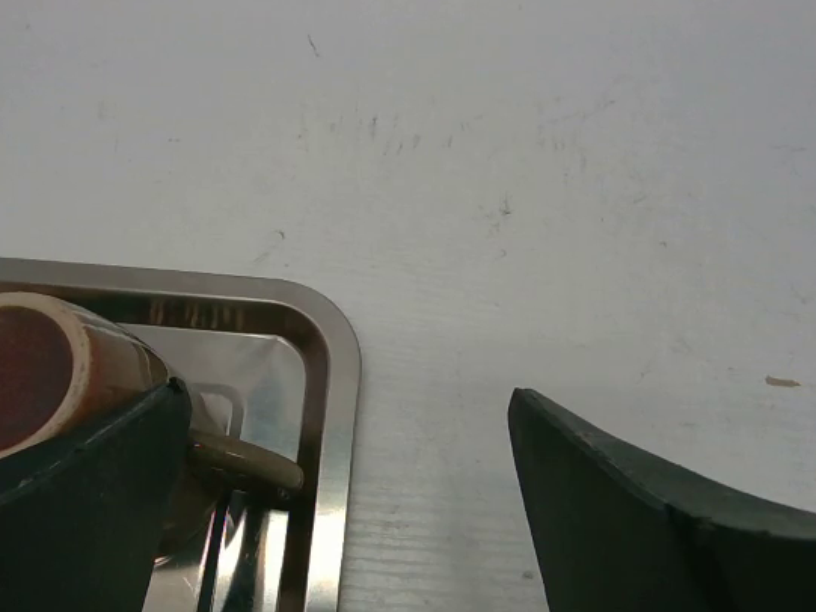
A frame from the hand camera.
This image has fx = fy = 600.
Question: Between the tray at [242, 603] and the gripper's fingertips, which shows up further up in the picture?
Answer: The gripper's fingertips

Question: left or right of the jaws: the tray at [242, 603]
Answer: Left

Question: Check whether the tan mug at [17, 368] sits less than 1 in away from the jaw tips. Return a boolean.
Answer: False

